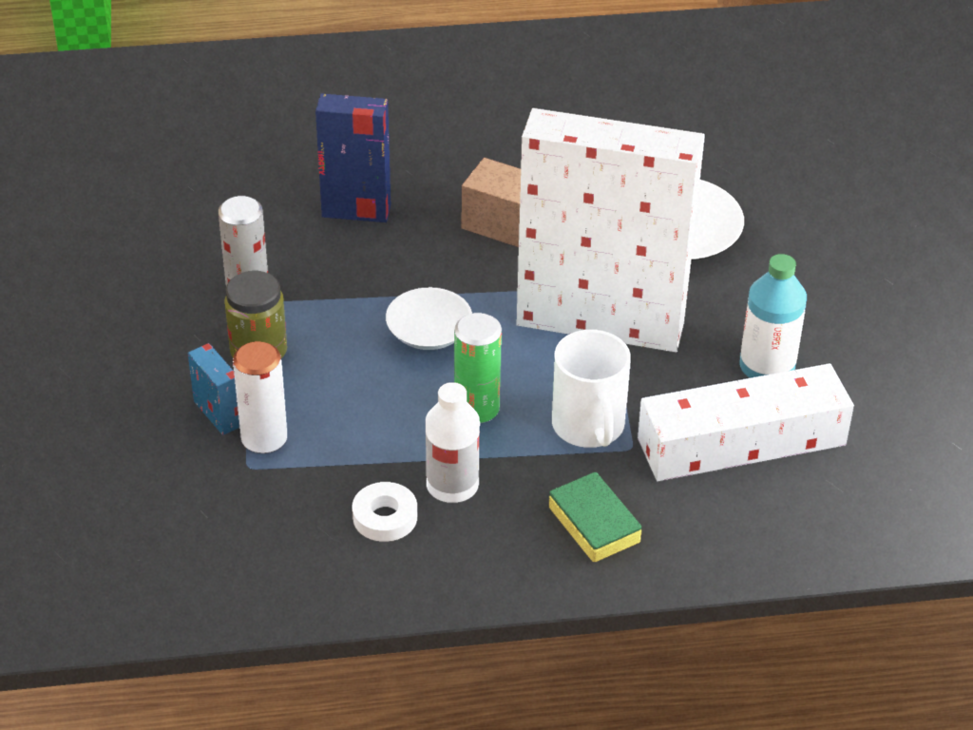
Give me the depth of the can near [242, 236].
(A) 0.8 metres (B) 2.4 metres (C) 1.4 metres (D) 0.4 metres
Answer: (B)
Camera-to-box near [353, 157] range?
(A) 2.5 metres (B) 1.6 metres
Answer: (A)
Could you check if the spot at pixel [573, 258] is closer to the camera than 1.6 metres?
(A) No (B) Yes
Answer: (A)
